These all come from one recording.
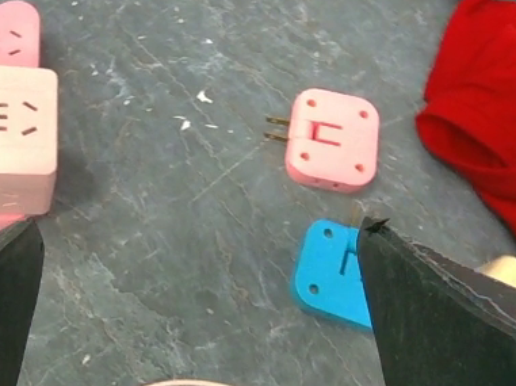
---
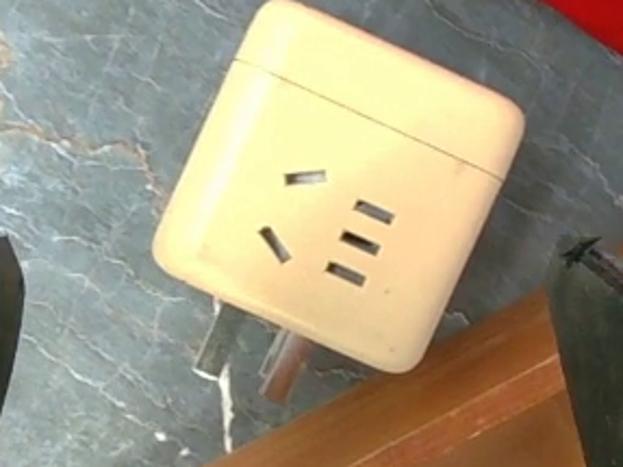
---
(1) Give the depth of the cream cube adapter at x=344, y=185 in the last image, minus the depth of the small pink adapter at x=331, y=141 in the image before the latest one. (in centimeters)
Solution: -20.4 cm
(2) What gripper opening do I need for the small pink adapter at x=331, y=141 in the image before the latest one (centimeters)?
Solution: 5.9 cm
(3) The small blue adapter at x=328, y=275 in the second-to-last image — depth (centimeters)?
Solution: 34.2 cm
